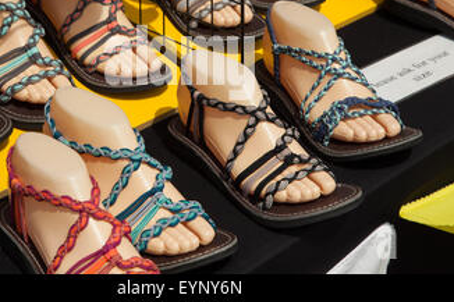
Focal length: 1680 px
Judging from the image, the plastic foot model at column 137, row 184 is about 0.8 ft long.
The real-world width of the red rope sandal at column 70, row 242 is close to 0.3 ft.
From the lens, the mannequin foot at column 110, row 170 is about 5.7 ft away.
As the crow flies, the red rope sandal at column 70, row 242 to the plastic foot model at column 137, row 184 is 0.4 ft.
